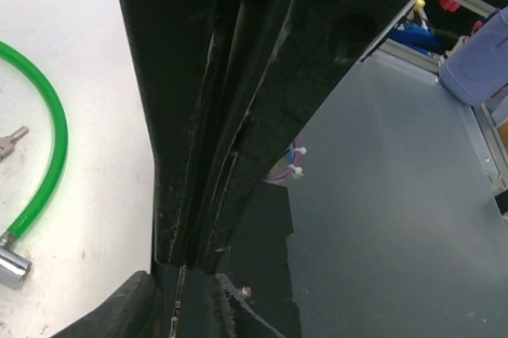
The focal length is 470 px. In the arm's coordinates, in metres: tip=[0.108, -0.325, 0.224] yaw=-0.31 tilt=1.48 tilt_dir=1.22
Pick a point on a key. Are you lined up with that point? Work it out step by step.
Key: at (3, 144)
Spot straight below the gripper: (181, 281)
Gap right in the image ≈ -0.086 m
Gap up in the image ≈ 0.203 m
Image right, in the arm's axes = (cos(yaw), sin(yaw)) = (cos(-0.31), sin(-0.31)) = (0.952, -0.305)
Image up, in the arm's axes = (-sin(yaw), cos(yaw)) = (0.305, 0.952)
Move = gap right · image right + gap up · image up = -0.086 · (0.952, -0.305) + 0.203 · (0.305, 0.952) = (-0.020, 0.219) m
Goal = tip + move = (0.108, -0.325) + (-0.020, 0.219) = (0.088, -0.106) m
Distance to move = √((-0.020)² + 0.219²) = 0.220 m
Lined up (within 0.02 m)? 0.220 ≥ 0.02, so no
